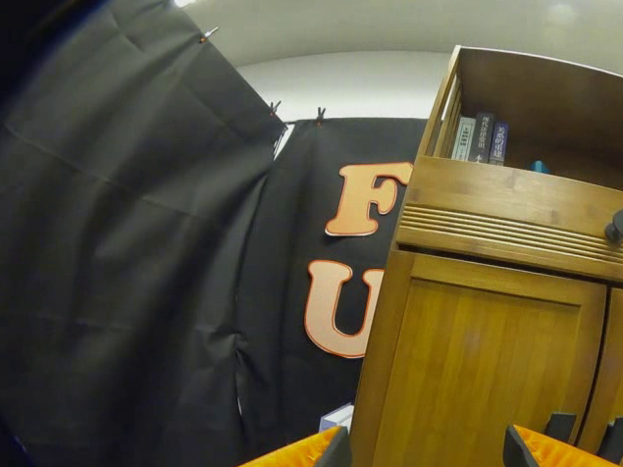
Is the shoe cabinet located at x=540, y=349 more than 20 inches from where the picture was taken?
no
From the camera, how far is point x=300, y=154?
approximately 48.1 inches
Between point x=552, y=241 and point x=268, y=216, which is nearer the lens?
point x=552, y=241
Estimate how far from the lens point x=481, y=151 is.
approximately 23.2 inches
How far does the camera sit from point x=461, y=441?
approximately 10.4 inches
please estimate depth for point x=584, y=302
approximately 9.9 inches
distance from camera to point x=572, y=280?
approximately 10.5 inches
